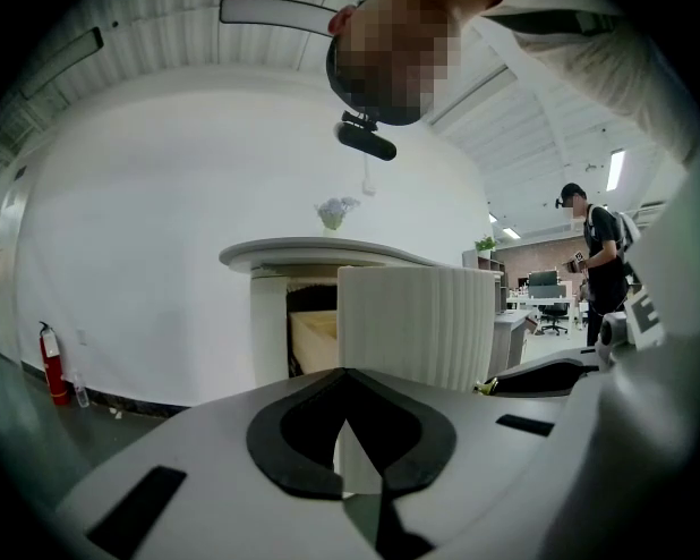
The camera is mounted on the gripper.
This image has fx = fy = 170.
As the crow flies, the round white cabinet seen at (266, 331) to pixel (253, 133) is 44.9 inches.
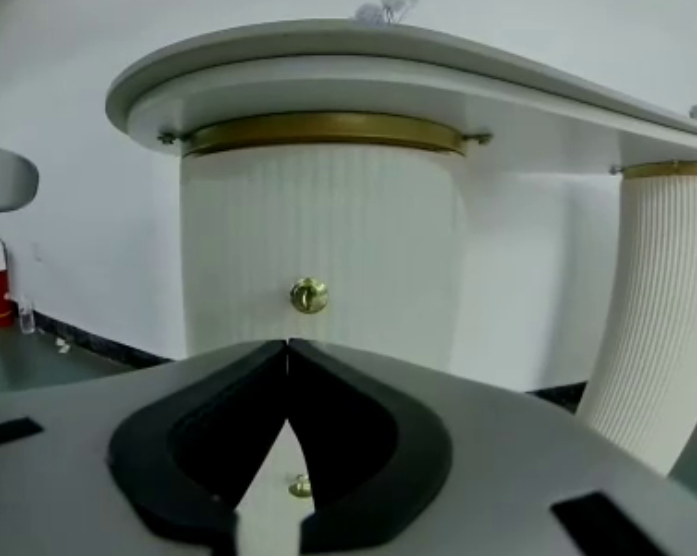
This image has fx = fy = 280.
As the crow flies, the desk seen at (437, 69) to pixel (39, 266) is 62.6 inches.
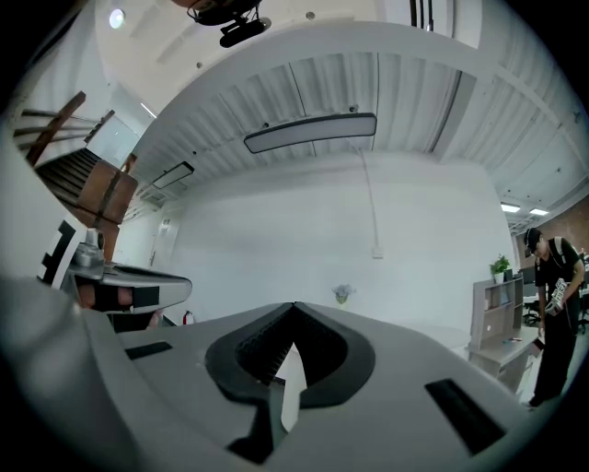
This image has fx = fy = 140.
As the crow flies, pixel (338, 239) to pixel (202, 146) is 86.0 inches.
